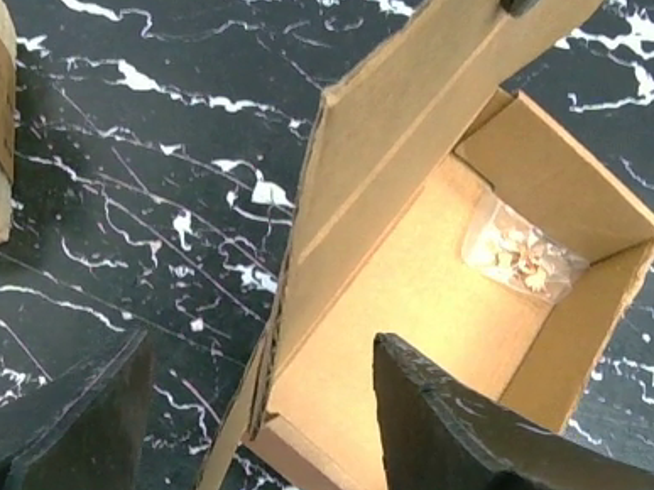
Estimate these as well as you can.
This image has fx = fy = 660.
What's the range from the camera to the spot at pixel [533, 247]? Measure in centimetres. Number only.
33.1
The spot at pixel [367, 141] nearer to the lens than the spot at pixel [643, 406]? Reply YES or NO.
YES.
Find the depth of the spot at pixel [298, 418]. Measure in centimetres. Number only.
27.0
